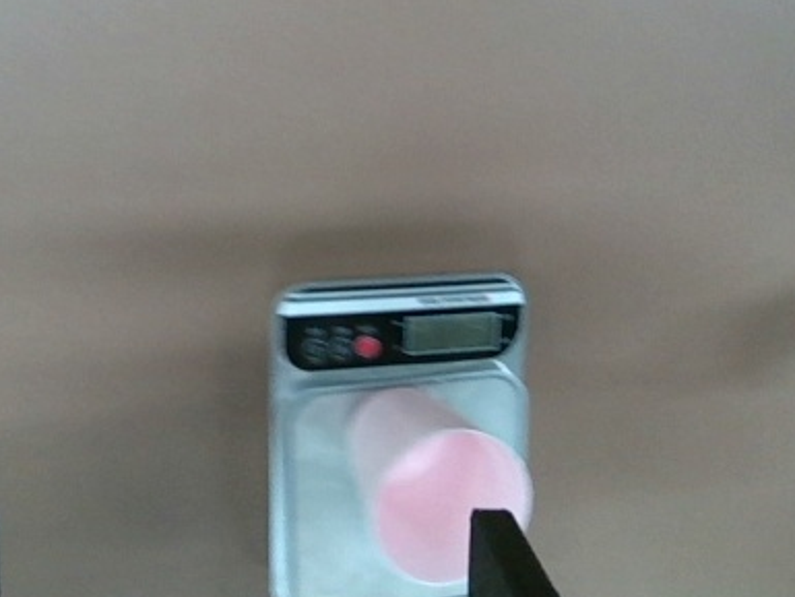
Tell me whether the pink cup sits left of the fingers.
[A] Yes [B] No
B
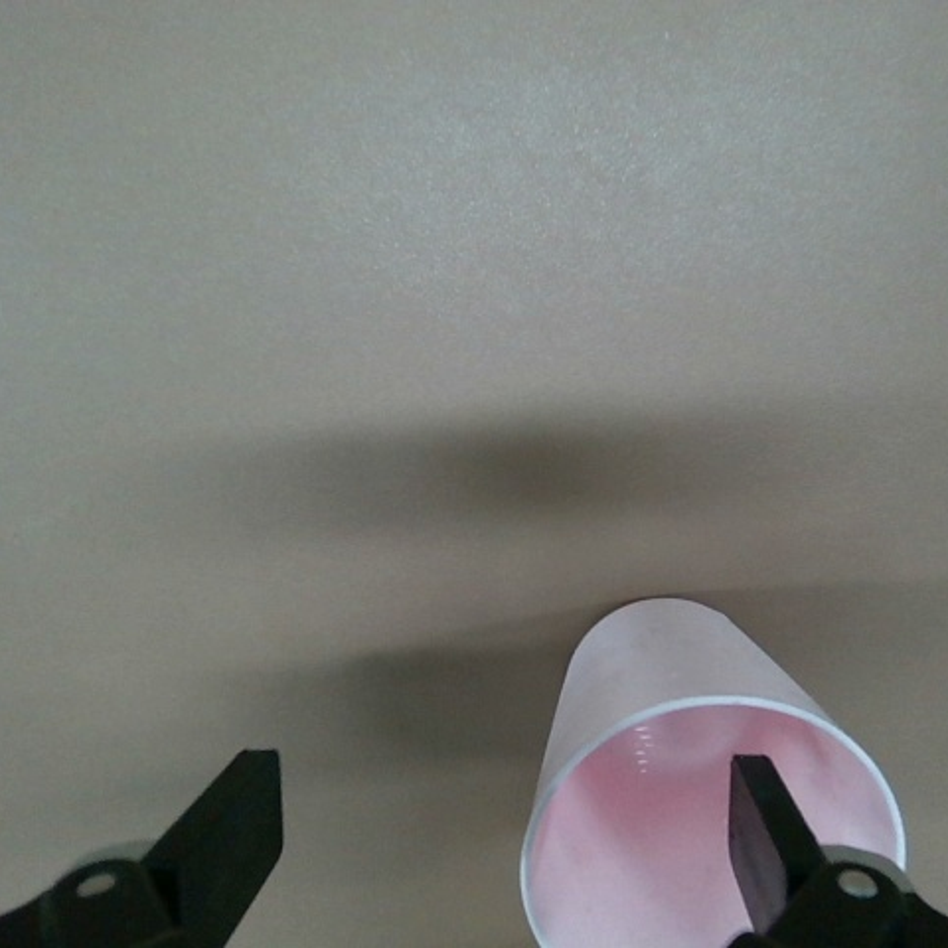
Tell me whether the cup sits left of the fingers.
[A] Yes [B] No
B
